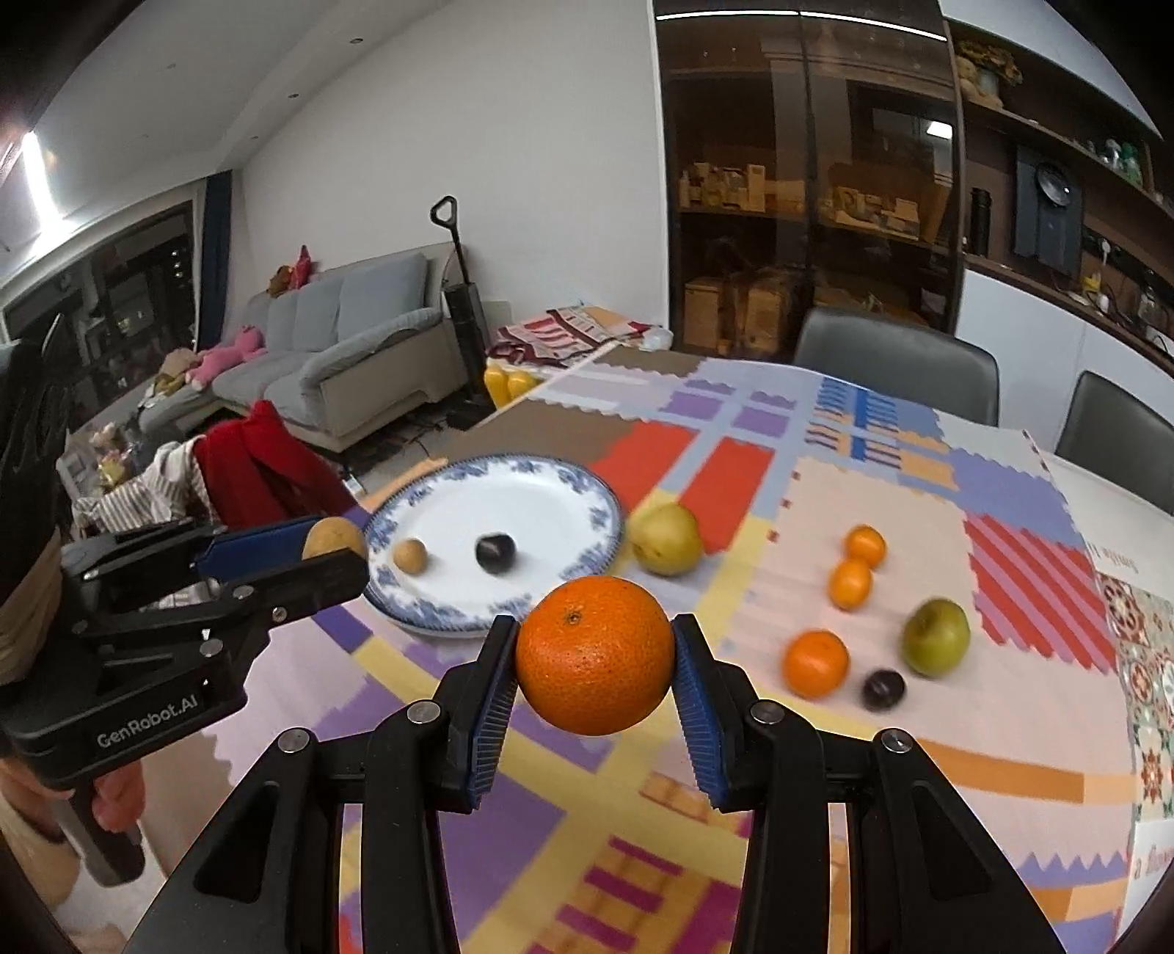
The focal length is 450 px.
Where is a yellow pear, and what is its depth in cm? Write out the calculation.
Position in the image: (665, 538)
Endpoints: (647, 504), (685, 575)
Span in pixels = sqrt((685 - 647)^2 + (575 - 504)^2) = 81 px
Physical span: about 5.4 cm
Distance from the camera = focal length * physical span / span in pixels = 450 * 5.4 / 81 = 30.0 cm
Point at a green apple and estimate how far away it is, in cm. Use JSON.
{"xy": [935, 635], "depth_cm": 20.1}
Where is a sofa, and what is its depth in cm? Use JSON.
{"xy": [345, 346], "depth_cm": 153.0}
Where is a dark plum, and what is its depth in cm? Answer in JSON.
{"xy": [883, 688], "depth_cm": 19.9}
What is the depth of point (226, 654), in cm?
7.9
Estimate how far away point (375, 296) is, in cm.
199.1
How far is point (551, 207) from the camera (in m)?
1.54
